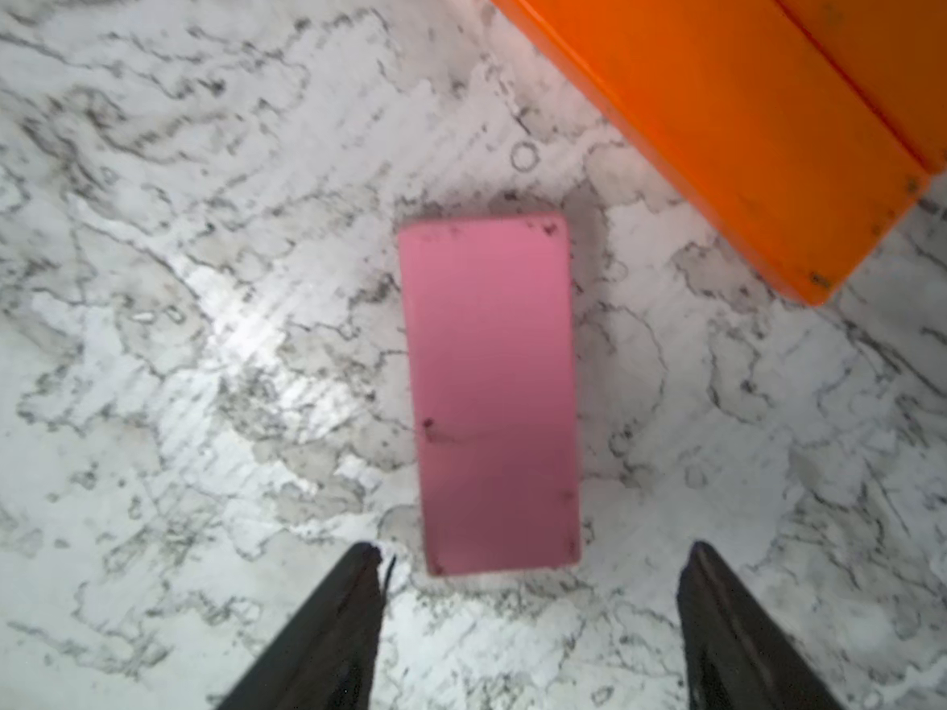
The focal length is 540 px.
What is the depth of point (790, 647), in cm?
7.2
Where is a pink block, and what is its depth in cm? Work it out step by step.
Position in the image: (486, 273)
Endpoints: (413, 399), (574, 389)
Size in the image = √((574 - 413)² + (399 - 389)²) = 161 px
Actual size ≈ 2.7 cm
Depth = focal length × actual size / size in the image = 540 × 2.7 / 161 = 9.1 cm
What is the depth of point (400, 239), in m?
0.09
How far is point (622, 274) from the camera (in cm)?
10.7
